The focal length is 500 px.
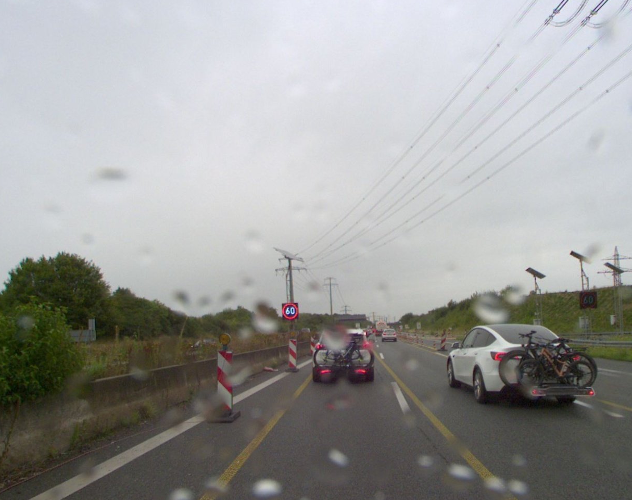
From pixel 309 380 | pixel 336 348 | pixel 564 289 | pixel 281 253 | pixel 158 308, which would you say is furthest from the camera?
pixel 158 308

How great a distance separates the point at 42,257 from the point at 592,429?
6966 cm

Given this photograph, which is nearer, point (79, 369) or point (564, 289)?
point (79, 369)

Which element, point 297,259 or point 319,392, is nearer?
point 319,392

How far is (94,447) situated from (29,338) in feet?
5.42

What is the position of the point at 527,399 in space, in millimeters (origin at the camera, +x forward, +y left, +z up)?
(8502, -3718, -2599)

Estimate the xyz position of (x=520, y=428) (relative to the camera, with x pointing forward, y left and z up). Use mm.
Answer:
(7181, -3056, -2630)

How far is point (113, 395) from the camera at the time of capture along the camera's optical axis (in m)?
7.93

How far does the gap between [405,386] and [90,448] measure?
8370mm

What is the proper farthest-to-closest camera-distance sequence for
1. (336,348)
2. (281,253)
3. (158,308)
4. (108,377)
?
(158,308)
(281,253)
(336,348)
(108,377)

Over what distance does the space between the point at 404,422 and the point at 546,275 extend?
3787 centimetres

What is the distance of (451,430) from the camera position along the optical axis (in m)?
7.16

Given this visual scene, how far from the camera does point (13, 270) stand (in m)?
62.8

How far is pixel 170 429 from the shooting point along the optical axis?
7.60 meters

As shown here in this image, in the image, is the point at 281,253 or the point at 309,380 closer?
the point at 309,380

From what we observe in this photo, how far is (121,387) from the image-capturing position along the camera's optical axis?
825 cm

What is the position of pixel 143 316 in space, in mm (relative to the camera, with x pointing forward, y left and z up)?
(72525, 24679, -9721)

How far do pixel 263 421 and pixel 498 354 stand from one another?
443cm

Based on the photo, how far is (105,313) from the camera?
66.6m

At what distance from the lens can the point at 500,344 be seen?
9354mm

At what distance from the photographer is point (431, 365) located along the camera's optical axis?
19.9m

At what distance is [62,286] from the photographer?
6162 cm

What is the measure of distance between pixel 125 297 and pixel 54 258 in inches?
456
